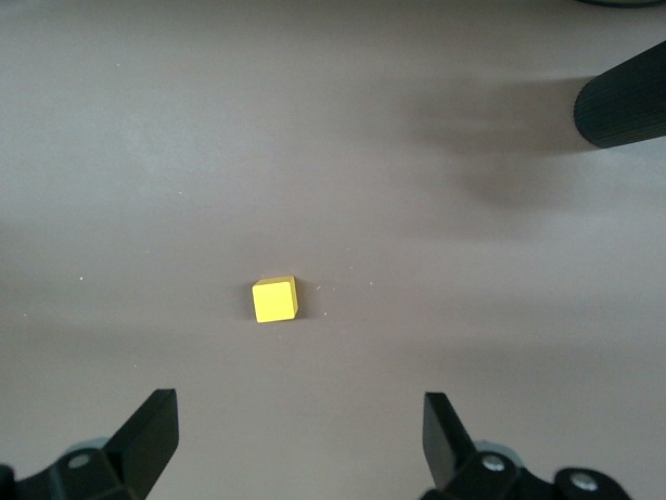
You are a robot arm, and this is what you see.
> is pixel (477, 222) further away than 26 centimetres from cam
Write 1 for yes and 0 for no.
1
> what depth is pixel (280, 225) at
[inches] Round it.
23 inches.
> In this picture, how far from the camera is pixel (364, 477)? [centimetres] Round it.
The depth is 62 centimetres.
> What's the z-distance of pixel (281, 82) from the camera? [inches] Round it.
I'd estimate 22 inches.
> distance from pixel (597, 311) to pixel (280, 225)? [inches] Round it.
roughly 18 inches
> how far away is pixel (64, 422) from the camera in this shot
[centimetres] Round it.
62 centimetres from the camera.
